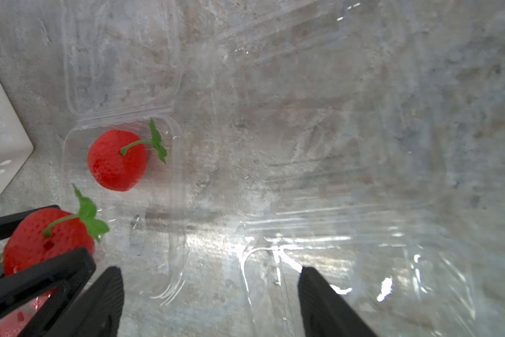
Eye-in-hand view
Am I, at my fingertips, closer than 0.2 meters to the held berry at (x=40, y=242)? (Y/N)
Y

